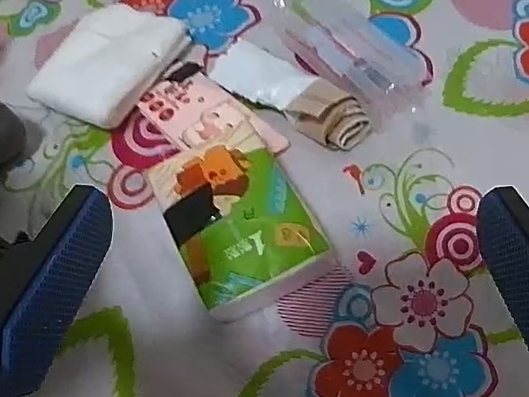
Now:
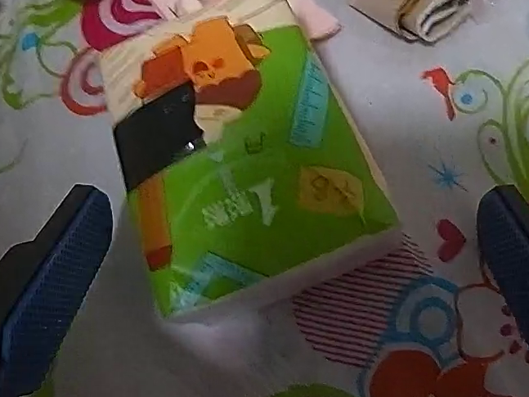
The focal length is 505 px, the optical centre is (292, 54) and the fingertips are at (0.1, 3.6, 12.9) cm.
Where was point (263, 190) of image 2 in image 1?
[256, 237]
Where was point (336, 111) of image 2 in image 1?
[291, 193]
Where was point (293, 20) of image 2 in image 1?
[262, 144]
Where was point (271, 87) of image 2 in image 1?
[254, 183]
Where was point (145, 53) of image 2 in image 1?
[177, 168]
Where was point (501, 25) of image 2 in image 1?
[394, 133]
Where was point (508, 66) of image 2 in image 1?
[398, 159]
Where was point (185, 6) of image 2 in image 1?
[189, 136]
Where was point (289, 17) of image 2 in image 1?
[260, 143]
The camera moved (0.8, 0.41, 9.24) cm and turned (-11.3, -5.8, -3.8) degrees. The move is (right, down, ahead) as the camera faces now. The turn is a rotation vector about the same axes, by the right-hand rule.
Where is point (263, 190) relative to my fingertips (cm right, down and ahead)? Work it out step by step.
Same point in image 1: (256, 237)
Lens distortion: too large to triangulate
Estimated depth ≈ 9.8 cm
Right of the camera = (x − centre x) × depth ÷ focal length = (263 − 292) × 9.8 ÷ 505 = -0.6 cm
Down from the camera = (y − centre y) × depth ÷ focal length = (190 − 54) × 9.8 ÷ 505 = 2.6 cm
From the fingertips = (right, down, depth) − fingertips = (-0.6, 2.6, 9.8) − (0.1, 3.6, 12.9) = (-0.7, -1.0, -3.1) cm
Is that point where the fingertips would close? maybe
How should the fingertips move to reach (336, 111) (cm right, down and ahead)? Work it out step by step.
Same point in image 1: (291, 193)
Lens distortion: too large to triangulate
Estimated depth ≈ 11.0 cm
Right of the camera = (x − centre x) × depth ÷ focal length = (336 − 292) × 11.0 ÷ 505 = 1.0 cm
Down from the camera = (y − centre y) × depth ÷ focal length = (111 − 54) × 11.0 ÷ 505 = 1.2 cm
From the fingertips = (right, down, depth) − fingertips = (1.0, 1.2, 11.0) − (0.1, 3.6, 12.9) = (0.9, -2.4, -1.9) cm
Is that point where the fingertips would close? no
